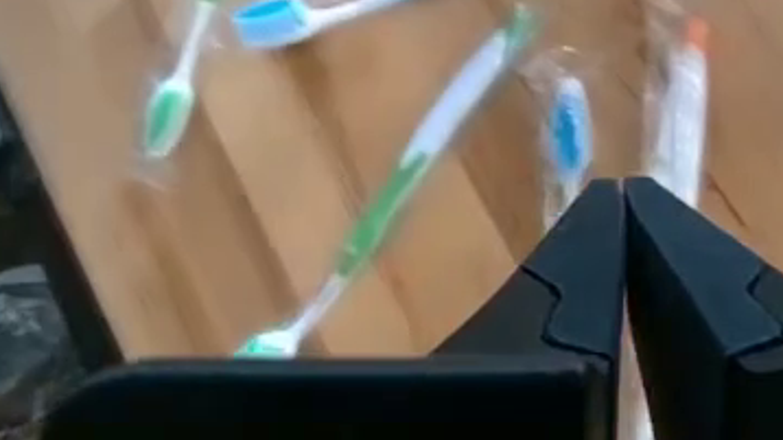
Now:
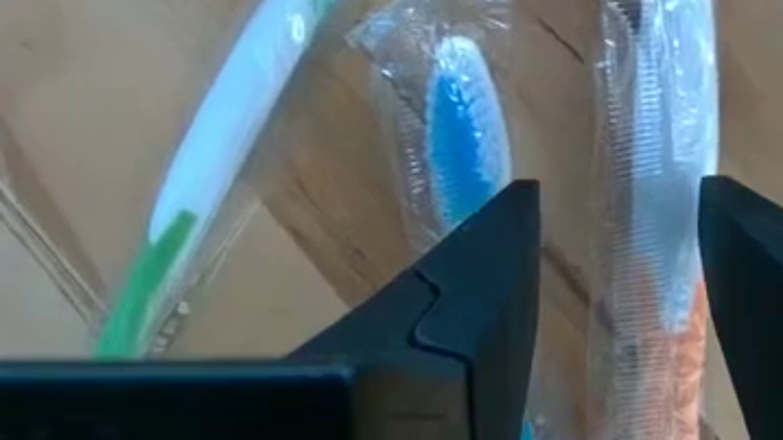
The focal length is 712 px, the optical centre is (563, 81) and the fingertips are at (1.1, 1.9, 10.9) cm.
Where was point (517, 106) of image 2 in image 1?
[599, 115]
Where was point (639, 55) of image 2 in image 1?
[663, 94]
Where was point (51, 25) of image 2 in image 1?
[369, 53]
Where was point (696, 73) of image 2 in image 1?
[691, 106]
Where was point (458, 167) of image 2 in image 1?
[563, 141]
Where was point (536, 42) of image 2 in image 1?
[613, 84]
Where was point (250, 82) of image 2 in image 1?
[465, 91]
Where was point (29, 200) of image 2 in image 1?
[337, 143]
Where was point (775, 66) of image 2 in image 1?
[735, 109]
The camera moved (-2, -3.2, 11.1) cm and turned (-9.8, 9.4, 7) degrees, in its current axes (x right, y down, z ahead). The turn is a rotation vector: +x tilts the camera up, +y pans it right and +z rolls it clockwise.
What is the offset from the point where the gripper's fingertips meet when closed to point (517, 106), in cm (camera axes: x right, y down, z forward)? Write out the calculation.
Match in image 1: (599, 115)
Lens distortion: small
Without the rotation = (599, 115) rotated by (9.8, -9.4, -7) degrees = (478, -5)
Disparity in y = -5 - 106 = -111 px
Pixels from centre = -5 - 81 = -86 px
Depth = (focal length × move down - pixels from centre × move ahead) / disparity = (712 × (-3.2) - (-86) × 11.1) / (-111) = (-2278.4 - (-954.6)) / (-111) = -1323.8 / (-111) = 11.9 cm
Right of the camera = (x - centre x) × depth / focal length = (517 - 563) × 11.9 / 712 = -0.8 cm
Down from the camera = (y - centre y) × depth / focal length = (106 - 81) × 11.9 / 712 = 0.4 cm
Offset = (right, down, depth) - fingertips = (-0.8, 0.4, 11.9) - (1.1, 1.9, 10.9) = (-1.9, -1.5, 1.0) cm
Between the fingers? maybe
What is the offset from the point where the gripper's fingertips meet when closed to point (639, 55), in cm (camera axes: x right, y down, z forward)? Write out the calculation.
Match in image 1: (663, 94)
Lens distortion: small
Without the rotation = (663, 94) rotated by (9.8, -9.4, -7) degrees = (539, -33)
Disparity in x = 539 - 639 = -100 px
Pixels from centre = 539 - 563 = -24 px
Depth = (focal length × move right - pixels from centre × move ahead) / disparity = (712 × (-2) - (-24) × 11.1) / (-100) = (-1424 - (-266.4)) / (-100) = -1157.6 / (-100) = 11.6 cm
Right of the camera = (x - centre x) × depth / focal length = (639 - 563) × 11.6 / 712 = 1.2 cm
Down from the camera = (y - centre y) × depth / focal length = (55 - 81) × 11.6 / 712 = -0.4 cm
Offset = (right, down, depth) - fingertips = (1.2, -0.4, 11.6) - (1.1, 1.9, 10.9) = (0.1, -2.3, 0.7) cm
Between the fingers? no
